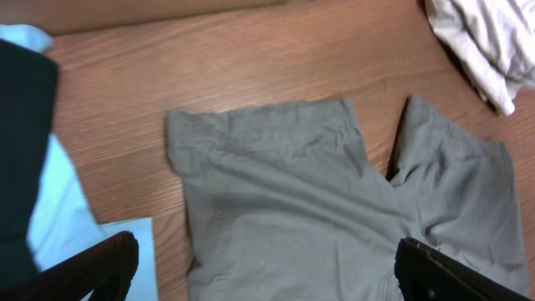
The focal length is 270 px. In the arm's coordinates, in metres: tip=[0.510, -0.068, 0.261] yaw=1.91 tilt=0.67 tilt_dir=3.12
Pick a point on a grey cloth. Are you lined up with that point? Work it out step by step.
Grey cloth: pixel (302, 218)
Going straight down, the gripper lands at: (210, 209)
Gap right in the image ≈ 0.128 m
Gap up in the image ≈ -0.013 m
Image right, in the arm's axes = (cos(yaw), sin(yaw)) = (cos(1.91), sin(1.91)) = (-0.333, 0.943)
Image up, in the arm's axes = (-sin(yaw), cos(yaw)) = (-0.943, -0.333)
Move = gap right * image right + gap up * image up = 0.128 * (-0.333, 0.943) + (-0.013) * (-0.943, -0.333) = (-0.030, 0.125) m
New position = tip + move = (0.510, -0.068) + (-0.030, 0.125) = (0.480, 0.057) m
Length of the move = sqrt((-0.030)^2 + 0.125^2) = 0.129 m
Lined up (within 0.02 m)? 0.129 >= 0.02, so no
